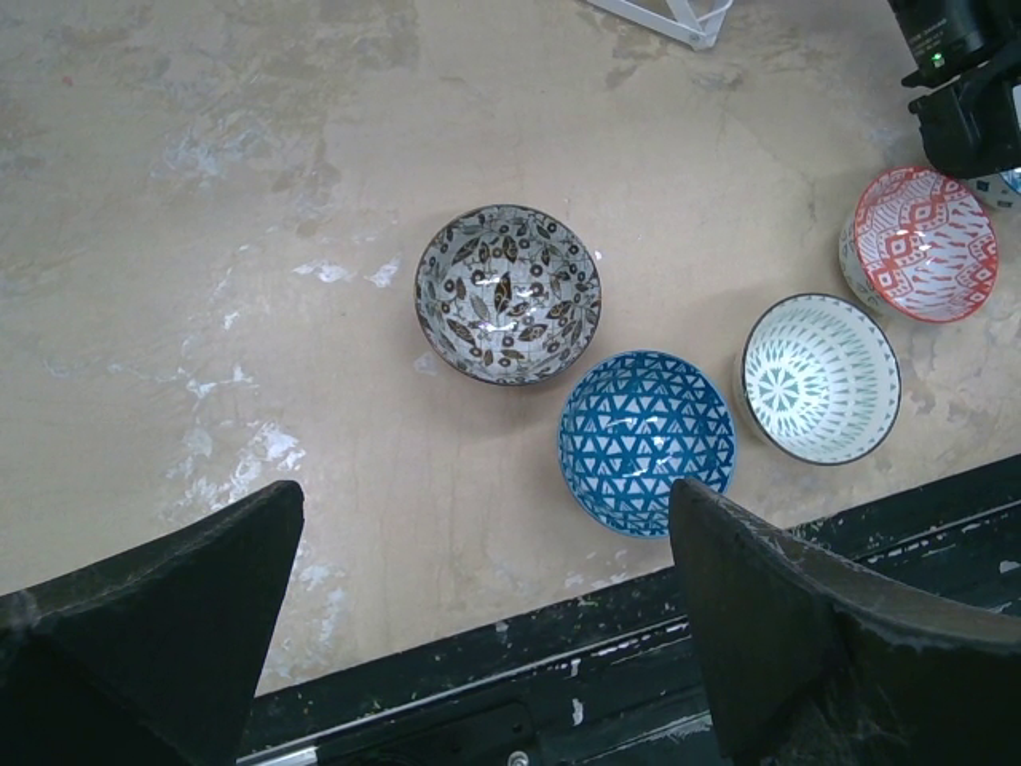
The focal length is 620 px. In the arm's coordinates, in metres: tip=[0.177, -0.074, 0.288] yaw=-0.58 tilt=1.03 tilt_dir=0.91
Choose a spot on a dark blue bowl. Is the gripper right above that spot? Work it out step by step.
Dark blue bowl: at (646, 423)
Going straight down, the gripper lands at: (443, 503)
Error right in the image: about 0.140 m
Error up in the image: about 0.055 m
Image right, in the arm's axes = (cos(yaw), sin(yaw)) = (cos(-0.58), sin(-0.58)) = (0.836, -0.548)
Image up, in the arm's axes = (-sin(yaw), cos(yaw)) = (0.548, 0.836)
Move = error right * image right + error up * image up = 0.140 * (0.836, -0.548) + 0.055 * (0.548, 0.836) = (0.147, -0.031) m
Target = tip + move = (0.177, -0.074) + (0.147, -0.031) = (0.324, -0.105) m
Length of the move = sqrt(0.147^2 + (-0.031)^2) = 0.150 m
Lined up (within 0.02 m)? 0.150 >= 0.02, so no
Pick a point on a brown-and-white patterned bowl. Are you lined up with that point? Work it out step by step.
Brown-and-white patterned bowl: at (508, 296)
Going straight down, the gripper lands at: (443, 503)
Error right in the image: about 0.041 m
Error up in the image: about 0.143 m
Image right, in the arm's axes = (cos(yaw), sin(yaw)) = (cos(-0.58), sin(-0.58)) = (0.836, -0.548)
Image up, in the arm's axes = (-sin(yaw), cos(yaw)) = (0.548, 0.836)
Move = error right * image right + error up * image up = 0.041 * (0.836, -0.548) + 0.143 * (0.548, 0.836) = (0.113, 0.097) m
Target = tip + move = (0.177, -0.074) + (0.113, 0.097) = (0.290, 0.023) m
Length of the move = sqrt(0.113^2 + 0.097^2) = 0.149 m
Lined up (within 0.02 m)? 0.149 >= 0.02, so no
